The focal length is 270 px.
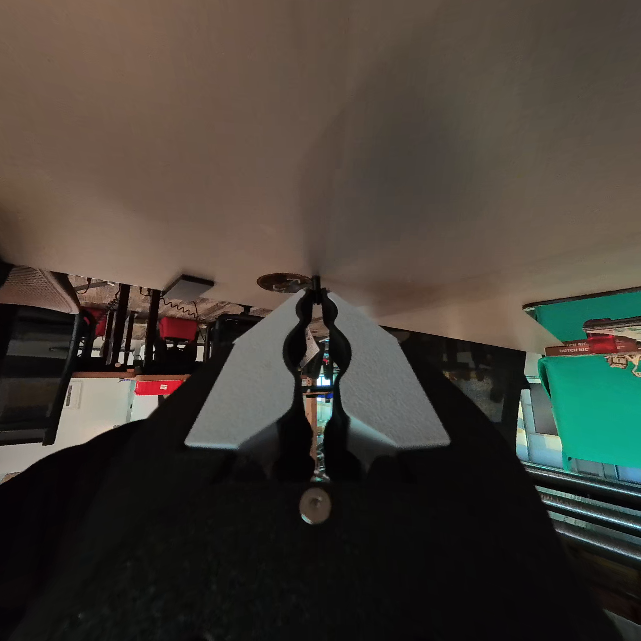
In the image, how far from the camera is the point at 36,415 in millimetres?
1279

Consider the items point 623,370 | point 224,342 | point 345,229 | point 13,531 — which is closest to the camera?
point 345,229

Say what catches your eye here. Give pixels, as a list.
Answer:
- thin black pin (315, 283)

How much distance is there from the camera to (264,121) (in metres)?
0.061

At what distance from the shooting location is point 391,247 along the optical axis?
0.122m

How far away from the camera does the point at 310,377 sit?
106.00 inches

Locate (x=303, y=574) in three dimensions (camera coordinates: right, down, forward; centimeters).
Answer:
(-0.3, 3.9, 4.2)

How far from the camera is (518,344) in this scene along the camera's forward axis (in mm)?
502

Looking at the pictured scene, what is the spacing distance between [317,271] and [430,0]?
11.1cm

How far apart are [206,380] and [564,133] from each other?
11.3 centimetres

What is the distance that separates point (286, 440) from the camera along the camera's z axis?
7.2cm

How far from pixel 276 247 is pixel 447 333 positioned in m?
0.320

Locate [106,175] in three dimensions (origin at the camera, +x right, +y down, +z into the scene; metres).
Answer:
(-0.061, -0.042, 0.077)

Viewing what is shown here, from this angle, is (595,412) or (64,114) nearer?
(64,114)

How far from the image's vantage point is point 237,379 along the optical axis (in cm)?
8.2

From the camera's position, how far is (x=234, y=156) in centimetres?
7.1

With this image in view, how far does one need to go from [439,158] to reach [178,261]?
12.1 cm

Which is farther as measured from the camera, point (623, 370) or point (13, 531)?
point (623, 370)
